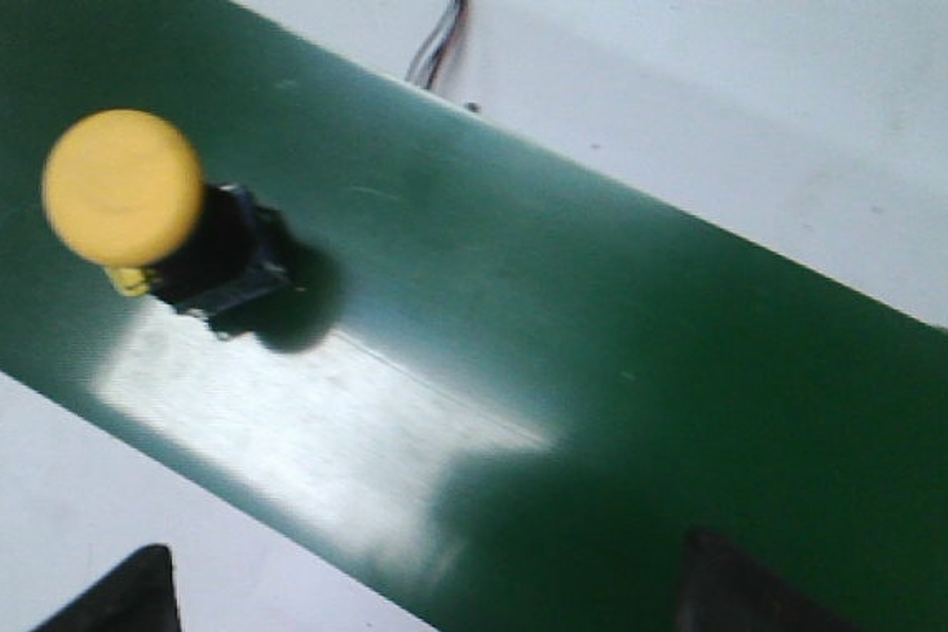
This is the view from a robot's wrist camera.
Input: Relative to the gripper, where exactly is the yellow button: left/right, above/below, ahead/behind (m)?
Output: 0.059 metres left, 0.053 metres up and 0.058 metres forward in the gripper frame.
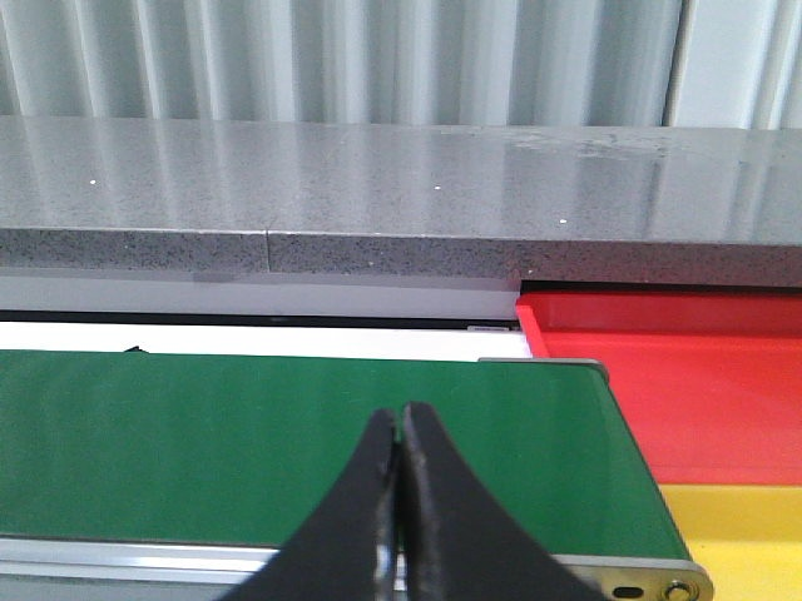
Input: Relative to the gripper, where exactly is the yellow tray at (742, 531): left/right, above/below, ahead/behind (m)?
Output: 0.181 metres right, 0.170 metres down and 0.170 metres forward in the gripper frame.
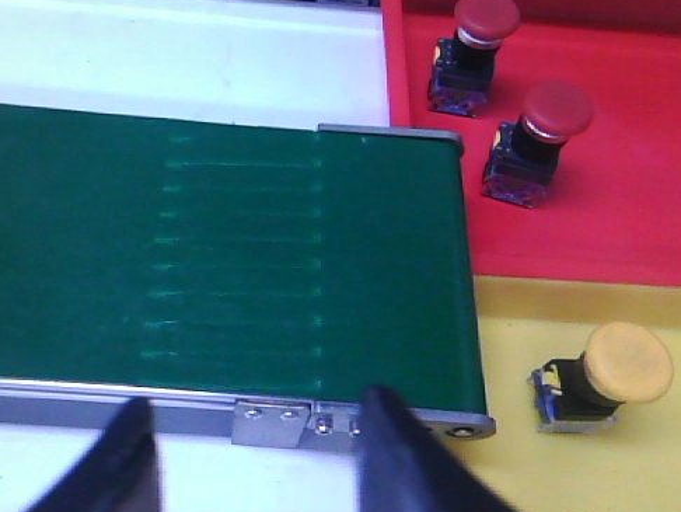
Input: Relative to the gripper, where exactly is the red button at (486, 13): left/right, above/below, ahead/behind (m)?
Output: 0.131 metres right, 0.061 metres up and 0.332 metres forward in the gripper frame.
